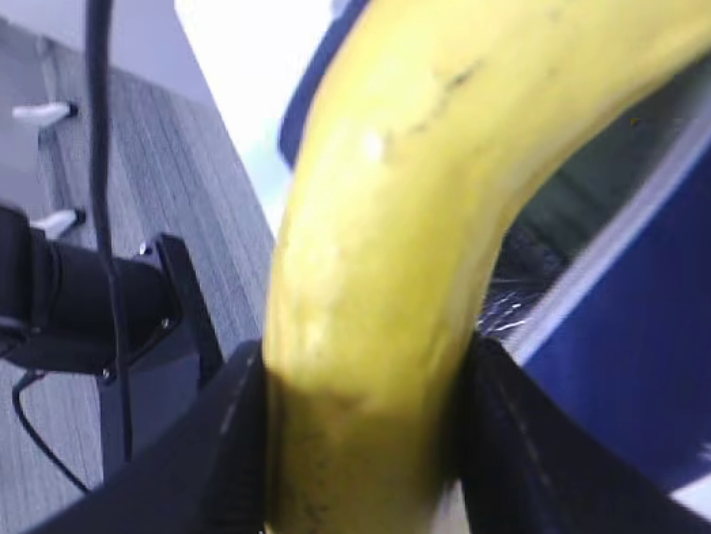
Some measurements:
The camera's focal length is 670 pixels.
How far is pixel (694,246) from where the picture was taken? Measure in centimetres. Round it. 18 cm
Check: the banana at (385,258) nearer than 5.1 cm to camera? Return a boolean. false
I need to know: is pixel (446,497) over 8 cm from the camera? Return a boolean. true
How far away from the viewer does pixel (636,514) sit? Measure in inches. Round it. 3 in
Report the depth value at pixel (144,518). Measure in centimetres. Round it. 7 cm
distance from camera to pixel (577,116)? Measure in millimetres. 81 mm
